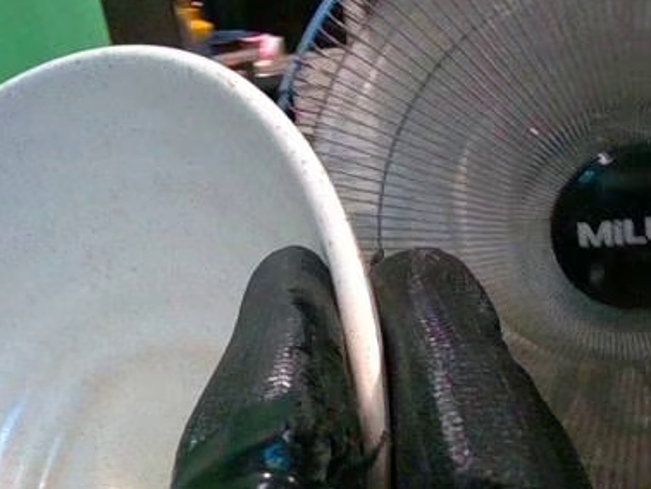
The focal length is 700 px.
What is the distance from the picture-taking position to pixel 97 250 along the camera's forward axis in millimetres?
157

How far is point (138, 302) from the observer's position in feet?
0.515

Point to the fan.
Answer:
[612,238]

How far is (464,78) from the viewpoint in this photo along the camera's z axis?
37.1 cm

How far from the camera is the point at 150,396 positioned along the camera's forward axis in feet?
0.500

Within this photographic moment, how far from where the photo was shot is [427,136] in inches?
15.27

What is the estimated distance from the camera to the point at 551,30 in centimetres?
34.5

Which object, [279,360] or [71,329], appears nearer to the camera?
[279,360]

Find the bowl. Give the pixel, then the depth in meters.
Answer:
(45, 374), 0.162 meters

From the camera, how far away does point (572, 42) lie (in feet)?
1.130

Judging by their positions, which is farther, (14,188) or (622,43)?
(622,43)

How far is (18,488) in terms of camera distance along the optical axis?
0.517ft

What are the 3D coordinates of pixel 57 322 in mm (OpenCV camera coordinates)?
(-63, 18, 162)

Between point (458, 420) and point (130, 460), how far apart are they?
4.21 inches

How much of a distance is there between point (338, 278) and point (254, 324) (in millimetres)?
11

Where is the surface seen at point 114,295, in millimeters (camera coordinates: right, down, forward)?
(-48, 12, 159)

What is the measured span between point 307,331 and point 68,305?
10.6cm

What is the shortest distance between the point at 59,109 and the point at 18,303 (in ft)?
0.157

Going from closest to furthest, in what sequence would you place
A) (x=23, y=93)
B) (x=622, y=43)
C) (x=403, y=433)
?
1. (x=403, y=433)
2. (x=23, y=93)
3. (x=622, y=43)
